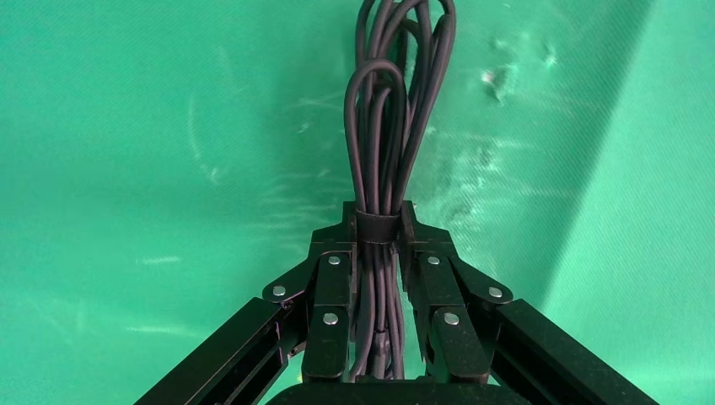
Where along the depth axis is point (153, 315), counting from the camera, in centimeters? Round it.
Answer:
20 cm
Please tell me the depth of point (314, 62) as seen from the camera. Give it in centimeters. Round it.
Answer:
16 cm
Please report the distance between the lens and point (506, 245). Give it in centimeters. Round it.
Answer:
19 cm
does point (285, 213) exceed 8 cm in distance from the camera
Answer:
Yes
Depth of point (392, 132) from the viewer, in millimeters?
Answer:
150 mm
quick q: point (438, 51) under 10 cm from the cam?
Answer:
No
